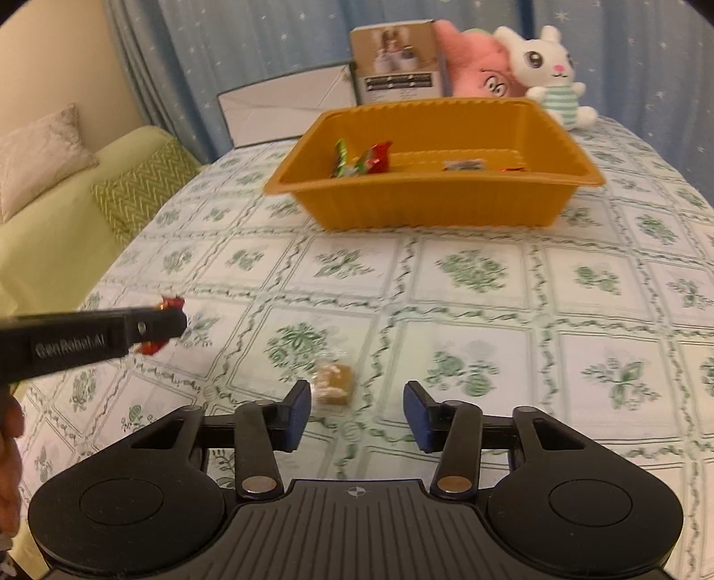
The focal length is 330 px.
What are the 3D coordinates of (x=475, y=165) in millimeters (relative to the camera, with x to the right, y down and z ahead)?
(118, -142, 294)

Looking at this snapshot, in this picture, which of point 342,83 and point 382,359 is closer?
point 382,359

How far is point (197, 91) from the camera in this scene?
99.9 cm

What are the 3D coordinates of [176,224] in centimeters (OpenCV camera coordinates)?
(-24.3, -11.5, 39.7)

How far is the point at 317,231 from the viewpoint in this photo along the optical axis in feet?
1.008

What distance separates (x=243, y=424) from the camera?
0.081 m

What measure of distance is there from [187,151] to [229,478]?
4.923 ft

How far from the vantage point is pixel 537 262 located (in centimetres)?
22.5

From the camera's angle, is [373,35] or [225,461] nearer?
[225,461]

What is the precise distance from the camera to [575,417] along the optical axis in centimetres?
14.2

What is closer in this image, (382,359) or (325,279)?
(382,359)

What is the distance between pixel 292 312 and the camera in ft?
0.786

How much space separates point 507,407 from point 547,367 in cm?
3.7

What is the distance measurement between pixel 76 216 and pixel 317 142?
1101 millimetres

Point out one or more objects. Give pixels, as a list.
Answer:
- clear-wrapped tan snack (333, 382)

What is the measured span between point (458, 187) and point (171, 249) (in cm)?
32.3

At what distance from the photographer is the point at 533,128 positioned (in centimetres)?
29.5

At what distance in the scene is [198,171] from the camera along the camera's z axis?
1127mm
